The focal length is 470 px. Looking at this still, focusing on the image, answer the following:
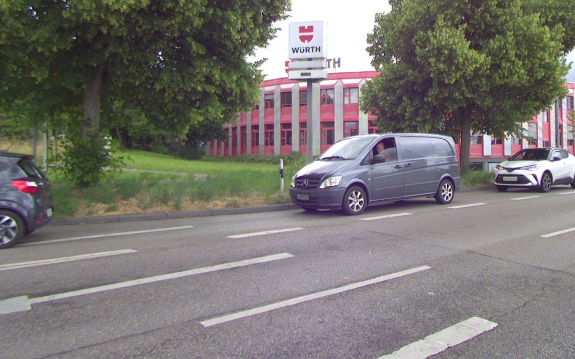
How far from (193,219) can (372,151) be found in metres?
4.82

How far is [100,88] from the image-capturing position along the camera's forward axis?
42.4 ft

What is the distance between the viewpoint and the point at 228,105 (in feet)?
43.1

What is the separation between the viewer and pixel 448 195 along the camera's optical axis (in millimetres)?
12220

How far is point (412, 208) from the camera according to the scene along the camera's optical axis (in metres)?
10.9

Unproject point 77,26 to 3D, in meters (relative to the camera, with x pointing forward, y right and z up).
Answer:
(10.93, -4.74, 3.37)

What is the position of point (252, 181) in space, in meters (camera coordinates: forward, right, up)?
(14.31, -1.02, -0.05)

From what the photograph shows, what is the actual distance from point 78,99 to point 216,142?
40911 mm

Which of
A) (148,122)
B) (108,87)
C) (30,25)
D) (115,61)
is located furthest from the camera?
(108,87)

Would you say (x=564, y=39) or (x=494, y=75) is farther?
(x=564, y=39)

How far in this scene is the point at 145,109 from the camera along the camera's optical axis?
14.7 metres

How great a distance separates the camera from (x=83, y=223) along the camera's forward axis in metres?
10.4

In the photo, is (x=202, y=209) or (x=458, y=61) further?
(x=458, y=61)

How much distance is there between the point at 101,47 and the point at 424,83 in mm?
11623

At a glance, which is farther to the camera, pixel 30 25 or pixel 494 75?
pixel 494 75

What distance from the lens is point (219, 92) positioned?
12.9m

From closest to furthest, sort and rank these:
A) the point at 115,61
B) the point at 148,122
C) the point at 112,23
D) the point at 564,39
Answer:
the point at 112,23 → the point at 115,61 → the point at 148,122 → the point at 564,39

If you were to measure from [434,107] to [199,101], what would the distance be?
35.6 feet

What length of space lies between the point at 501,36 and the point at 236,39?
10.2 m

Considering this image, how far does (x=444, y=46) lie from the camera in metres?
15.4

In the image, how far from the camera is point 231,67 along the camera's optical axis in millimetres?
13274

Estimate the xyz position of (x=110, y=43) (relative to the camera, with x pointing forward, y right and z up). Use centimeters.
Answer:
(1025, -376, 281)

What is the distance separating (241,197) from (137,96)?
14.0 ft
